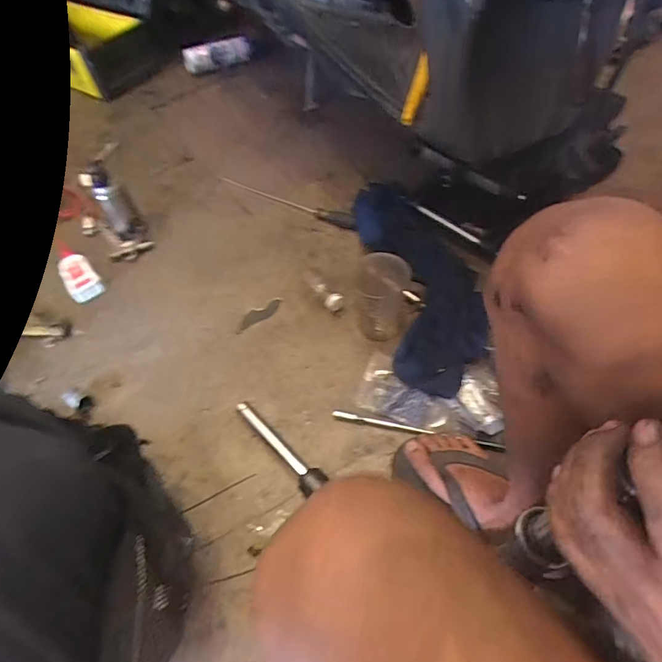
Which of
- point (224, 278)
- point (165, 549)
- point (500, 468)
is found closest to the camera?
point (165, 549)

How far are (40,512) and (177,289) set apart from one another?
617 millimetres

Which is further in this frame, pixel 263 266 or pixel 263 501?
pixel 263 266

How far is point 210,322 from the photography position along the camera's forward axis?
87.5 cm

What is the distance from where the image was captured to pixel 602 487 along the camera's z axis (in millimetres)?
184

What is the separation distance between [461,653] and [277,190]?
1079mm

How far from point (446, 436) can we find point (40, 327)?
79.0cm

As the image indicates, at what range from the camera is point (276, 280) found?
3.030ft

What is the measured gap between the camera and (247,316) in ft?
2.80

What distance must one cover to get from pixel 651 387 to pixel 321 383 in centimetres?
54.7

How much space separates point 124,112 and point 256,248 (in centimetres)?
91.0

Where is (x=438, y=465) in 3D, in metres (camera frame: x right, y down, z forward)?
(0.146, 0.183, 0.611)

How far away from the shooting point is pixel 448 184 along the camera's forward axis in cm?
85.6

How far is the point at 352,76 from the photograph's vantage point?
88.0 centimetres

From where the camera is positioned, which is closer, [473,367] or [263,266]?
[473,367]

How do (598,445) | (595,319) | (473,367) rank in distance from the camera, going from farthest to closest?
1. (473,367)
2. (595,319)
3. (598,445)

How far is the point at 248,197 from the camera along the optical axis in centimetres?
113.0

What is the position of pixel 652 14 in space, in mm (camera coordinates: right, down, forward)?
(983, -969, 1374)

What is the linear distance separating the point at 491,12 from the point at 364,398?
0.55 meters

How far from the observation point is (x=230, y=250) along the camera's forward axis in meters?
1.00

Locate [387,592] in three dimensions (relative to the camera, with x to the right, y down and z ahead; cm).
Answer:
(2.3, 10.8, 18.4)

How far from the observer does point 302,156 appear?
1.46 m

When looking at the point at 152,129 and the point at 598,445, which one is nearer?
the point at 598,445
